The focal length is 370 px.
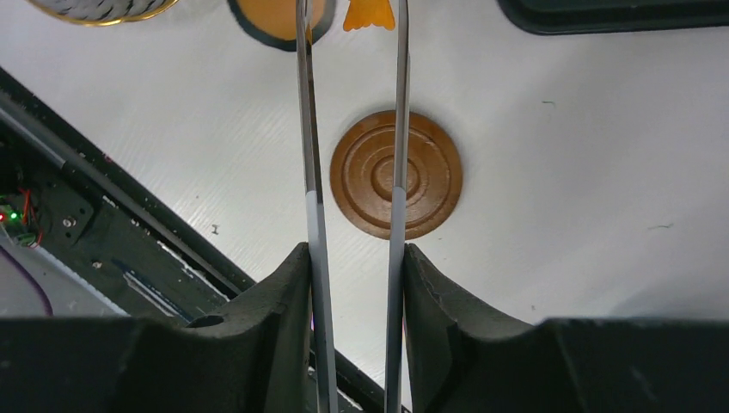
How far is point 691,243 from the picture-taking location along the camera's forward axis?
28.9 cm

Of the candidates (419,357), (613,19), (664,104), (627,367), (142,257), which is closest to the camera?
(627,367)

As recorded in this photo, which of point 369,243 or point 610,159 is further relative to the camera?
point 369,243

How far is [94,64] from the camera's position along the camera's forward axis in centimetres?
32.1

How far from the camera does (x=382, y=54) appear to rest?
0.912 feet

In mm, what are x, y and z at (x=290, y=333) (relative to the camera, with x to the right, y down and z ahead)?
(-17, 29, 87)

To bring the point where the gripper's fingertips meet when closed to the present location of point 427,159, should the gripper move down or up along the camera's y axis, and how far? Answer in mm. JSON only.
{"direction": "up", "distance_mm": 55}

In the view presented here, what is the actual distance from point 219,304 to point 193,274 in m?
0.042

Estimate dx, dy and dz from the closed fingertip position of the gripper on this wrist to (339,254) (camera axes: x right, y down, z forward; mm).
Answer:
(-21, 27, 202)

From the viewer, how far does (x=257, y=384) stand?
0.062 m

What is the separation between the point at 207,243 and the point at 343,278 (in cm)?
14.7

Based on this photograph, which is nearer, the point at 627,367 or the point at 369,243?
the point at 627,367

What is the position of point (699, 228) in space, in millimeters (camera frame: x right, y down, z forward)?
(260, 16, 284)

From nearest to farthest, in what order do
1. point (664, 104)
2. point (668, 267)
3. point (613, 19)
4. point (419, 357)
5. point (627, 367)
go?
point (627, 367)
point (419, 357)
point (613, 19)
point (664, 104)
point (668, 267)

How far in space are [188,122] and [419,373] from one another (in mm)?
309

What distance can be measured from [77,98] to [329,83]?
23.9cm

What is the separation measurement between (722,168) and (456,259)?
0.660 feet

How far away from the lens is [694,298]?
0.306 meters

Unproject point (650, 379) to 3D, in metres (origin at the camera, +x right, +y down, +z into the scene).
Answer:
(0.024, 0.014, 0.031)

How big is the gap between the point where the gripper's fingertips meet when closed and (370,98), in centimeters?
17.5

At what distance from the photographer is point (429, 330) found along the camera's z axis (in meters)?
0.084

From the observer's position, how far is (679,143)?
264mm

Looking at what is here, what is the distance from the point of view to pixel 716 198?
0.274 m

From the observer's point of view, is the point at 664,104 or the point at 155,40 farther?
the point at 155,40

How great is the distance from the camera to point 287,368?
8.5 cm

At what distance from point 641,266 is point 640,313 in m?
0.048

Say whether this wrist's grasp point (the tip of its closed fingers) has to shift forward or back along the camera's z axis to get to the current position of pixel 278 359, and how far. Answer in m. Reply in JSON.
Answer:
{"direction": "back", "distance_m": 0.073}
